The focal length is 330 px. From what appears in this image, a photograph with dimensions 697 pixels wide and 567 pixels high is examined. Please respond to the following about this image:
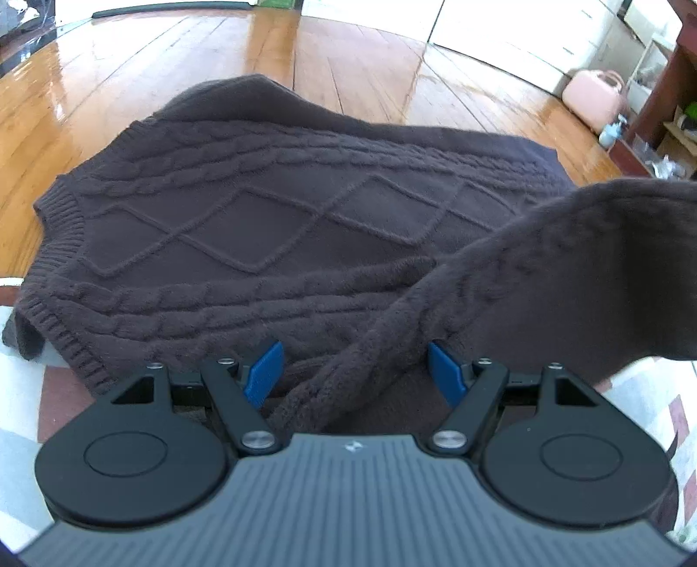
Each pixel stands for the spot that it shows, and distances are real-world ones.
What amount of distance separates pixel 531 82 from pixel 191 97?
1.341 m

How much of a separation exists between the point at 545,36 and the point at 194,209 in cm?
138.6

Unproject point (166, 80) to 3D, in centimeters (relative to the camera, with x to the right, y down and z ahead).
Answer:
(-27.7, -28.9, 36.2)

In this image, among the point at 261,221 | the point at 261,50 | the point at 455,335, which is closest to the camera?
the point at 455,335

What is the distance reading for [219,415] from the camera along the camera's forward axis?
0.069 m

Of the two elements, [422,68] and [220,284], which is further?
[422,68]

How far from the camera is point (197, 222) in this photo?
210mm

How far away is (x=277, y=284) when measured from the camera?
0.198 metres

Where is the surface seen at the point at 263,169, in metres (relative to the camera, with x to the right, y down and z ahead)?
(-0.071, -0.084, 0.245)

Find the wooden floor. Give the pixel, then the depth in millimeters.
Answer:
(109, 96), 315 millimeters

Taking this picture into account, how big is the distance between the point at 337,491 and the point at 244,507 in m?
0.016

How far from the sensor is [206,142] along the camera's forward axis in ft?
0.796

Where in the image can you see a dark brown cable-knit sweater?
(270, 227)

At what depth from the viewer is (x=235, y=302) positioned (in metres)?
0.185

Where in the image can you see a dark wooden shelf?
(667, 87)

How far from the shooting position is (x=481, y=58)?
963mm

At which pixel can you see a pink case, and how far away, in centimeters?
(593, 98), 88.2 centimeters

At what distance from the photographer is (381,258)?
0.223m

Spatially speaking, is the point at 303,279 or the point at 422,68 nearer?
the point at 303,279

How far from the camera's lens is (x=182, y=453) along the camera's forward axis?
0.051 m

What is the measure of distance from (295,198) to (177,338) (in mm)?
131
